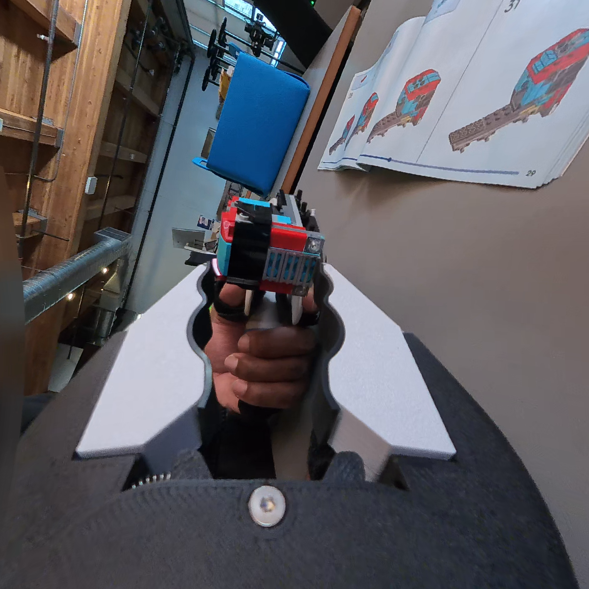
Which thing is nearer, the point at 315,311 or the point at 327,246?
the point at 315,311

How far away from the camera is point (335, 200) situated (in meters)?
0.367

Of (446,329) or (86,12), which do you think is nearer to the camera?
(446,329)

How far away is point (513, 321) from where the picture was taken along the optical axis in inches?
5.18

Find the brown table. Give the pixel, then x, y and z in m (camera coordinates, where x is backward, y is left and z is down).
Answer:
[460, 283], at (-0.162, -0.081, -0.005)

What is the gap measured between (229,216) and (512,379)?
13.0 cm

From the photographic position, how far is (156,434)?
0.062 meters

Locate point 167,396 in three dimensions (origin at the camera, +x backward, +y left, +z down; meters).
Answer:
(-0.070, 0.030, 0.024)

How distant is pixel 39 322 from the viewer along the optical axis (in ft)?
13.604

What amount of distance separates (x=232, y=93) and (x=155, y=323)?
1.189 m

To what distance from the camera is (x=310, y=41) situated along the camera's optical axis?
1253 mm

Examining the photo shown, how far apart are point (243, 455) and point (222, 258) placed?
0.232m

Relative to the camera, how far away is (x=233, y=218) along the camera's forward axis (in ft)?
0.440

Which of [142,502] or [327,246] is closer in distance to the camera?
[142,502]

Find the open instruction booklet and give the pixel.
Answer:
(480, 83)

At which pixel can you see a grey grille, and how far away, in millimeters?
[287,263], 140 millimeters

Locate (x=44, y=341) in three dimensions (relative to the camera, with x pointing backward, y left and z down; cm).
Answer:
(-430.2, 371.7, 70.5)

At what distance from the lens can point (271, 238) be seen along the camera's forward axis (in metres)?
0.135

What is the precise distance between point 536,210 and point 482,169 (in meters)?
0.046

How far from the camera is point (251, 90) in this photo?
3.443 feet
